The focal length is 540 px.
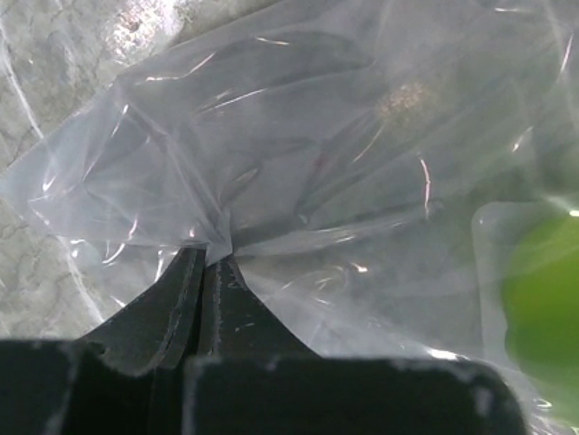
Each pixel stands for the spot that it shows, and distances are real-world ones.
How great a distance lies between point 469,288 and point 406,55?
7.3 centimetres

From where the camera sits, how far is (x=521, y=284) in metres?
0.152

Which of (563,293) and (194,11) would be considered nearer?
(194,11)

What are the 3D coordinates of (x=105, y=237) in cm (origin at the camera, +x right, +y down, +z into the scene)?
(-5.3, 0.6, 15.2)

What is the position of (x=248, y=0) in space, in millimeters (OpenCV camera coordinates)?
(-9, -49, 118)

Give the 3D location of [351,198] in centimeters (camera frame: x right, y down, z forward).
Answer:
(1.6, -0.5, 14.7)

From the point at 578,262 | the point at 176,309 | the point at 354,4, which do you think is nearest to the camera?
the point at 176,309

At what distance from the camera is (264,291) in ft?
0.536

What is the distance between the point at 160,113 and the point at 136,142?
0.011 m

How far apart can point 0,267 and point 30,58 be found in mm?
69

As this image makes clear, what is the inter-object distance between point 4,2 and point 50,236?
0.216 ft

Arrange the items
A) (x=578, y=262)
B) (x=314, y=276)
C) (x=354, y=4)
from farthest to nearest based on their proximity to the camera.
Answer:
(x=314, y=276)
(x=578, y=262)
(x=354, y=4)

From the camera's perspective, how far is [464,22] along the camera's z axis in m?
0.120

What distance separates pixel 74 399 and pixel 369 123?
0.110 metres

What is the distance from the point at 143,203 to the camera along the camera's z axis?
146 mm

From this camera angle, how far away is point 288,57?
0.414ft

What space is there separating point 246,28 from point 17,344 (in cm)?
10.3

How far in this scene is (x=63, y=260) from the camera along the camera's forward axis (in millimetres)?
156

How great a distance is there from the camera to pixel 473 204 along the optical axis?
0.483ft

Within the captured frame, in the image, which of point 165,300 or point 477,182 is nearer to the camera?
point 165,300

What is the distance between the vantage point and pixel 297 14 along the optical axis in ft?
0.393

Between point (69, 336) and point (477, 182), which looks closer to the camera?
point (477, 182)

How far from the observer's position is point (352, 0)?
11.8 cm
